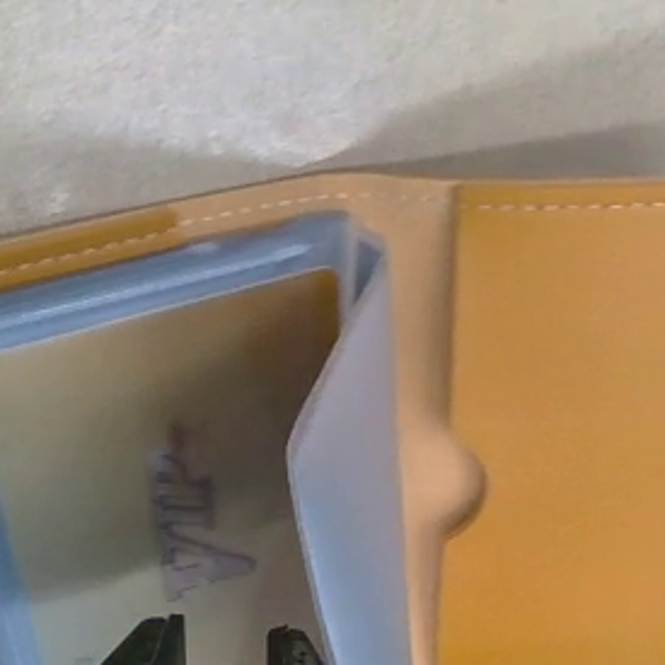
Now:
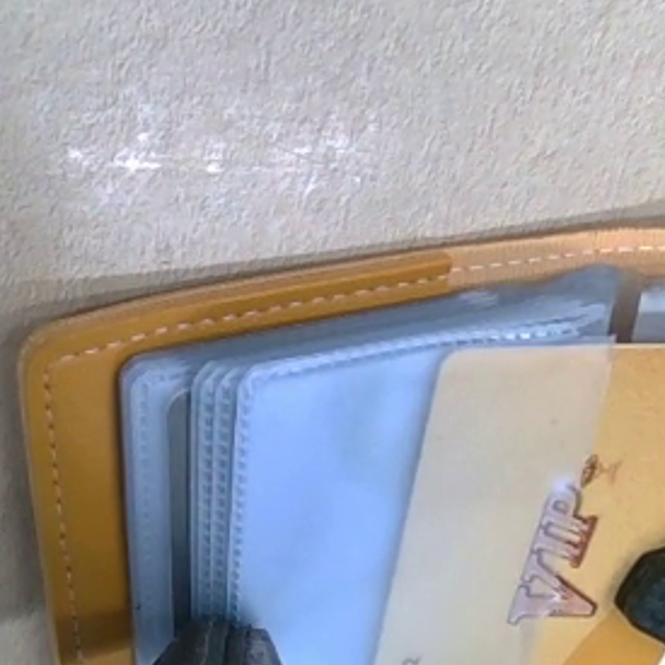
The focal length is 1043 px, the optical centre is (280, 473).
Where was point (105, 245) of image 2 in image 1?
out of view
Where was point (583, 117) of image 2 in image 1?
[397, 42]
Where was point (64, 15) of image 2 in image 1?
out of view
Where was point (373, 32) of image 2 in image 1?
out of view
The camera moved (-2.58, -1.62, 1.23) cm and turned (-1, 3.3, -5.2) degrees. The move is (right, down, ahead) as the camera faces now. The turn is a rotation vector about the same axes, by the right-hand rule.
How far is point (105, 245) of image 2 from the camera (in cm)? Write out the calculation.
Same point in image 1: out of view, so can't triangulate
Depth ≈ 12.1 cm
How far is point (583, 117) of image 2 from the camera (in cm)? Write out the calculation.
Same point in image 1: (397, 42)
Lens distortion: small
Corrected for the turn = (397, 42) rotated by (1, -3.3, 5.2) degrees = (377, 33)
Shift in x = 377 − 583 = -206 px
Pixels from centre = 377 − 280 = 97 px
Depth = (focal length × move right − pixels from centre × move ahead) ÷ shift = (1043 × (-2.58) − 97 × 1.23) ÷ (-206) = (-2690.94 − 119.31) ÷ (-206) = -2810.25 ÷ (-206) = 13.6 cm
